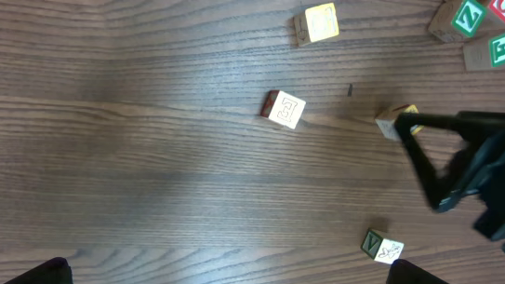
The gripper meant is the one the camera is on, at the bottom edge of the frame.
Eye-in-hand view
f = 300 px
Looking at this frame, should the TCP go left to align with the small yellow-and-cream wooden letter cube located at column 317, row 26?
No.
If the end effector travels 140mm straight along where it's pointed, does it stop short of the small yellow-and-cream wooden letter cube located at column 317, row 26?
Yes.
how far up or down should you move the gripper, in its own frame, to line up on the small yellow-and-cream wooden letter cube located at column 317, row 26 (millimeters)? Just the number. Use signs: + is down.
-67
